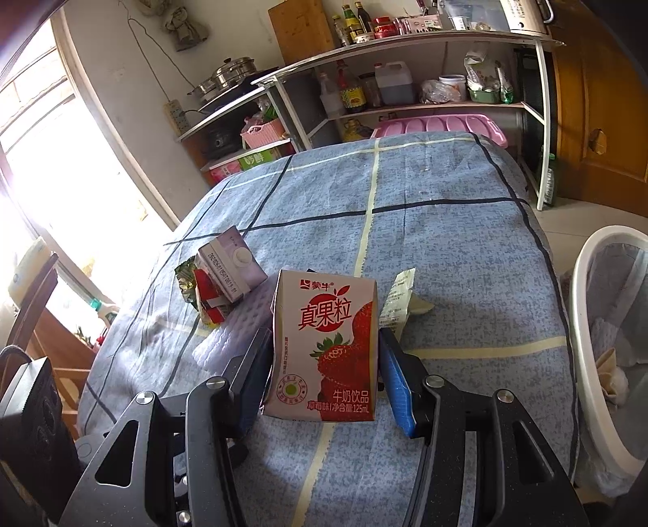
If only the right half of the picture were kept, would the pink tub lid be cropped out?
No

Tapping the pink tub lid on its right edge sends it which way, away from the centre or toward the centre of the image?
Toward the centre

